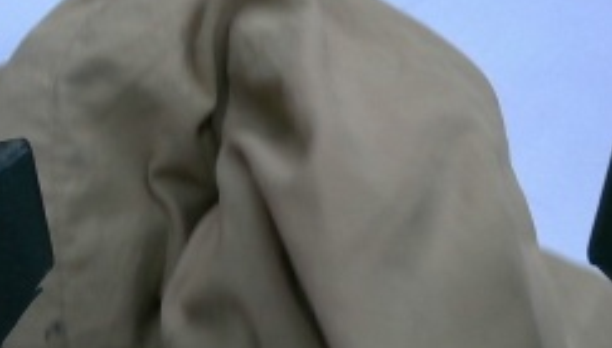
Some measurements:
(1) What's the camera depth reading for the spot at (109,215), in mm? Number only.
Solution: 143
(2) Point to the cloth. If it isn't there, say "N/A".
Solution: (313,233)
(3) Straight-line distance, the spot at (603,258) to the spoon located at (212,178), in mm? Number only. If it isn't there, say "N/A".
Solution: N/A
(4) how far apart the spot at (6,39) and the spot at (89,114)
Answer in mm. Number only.
Solution: 153
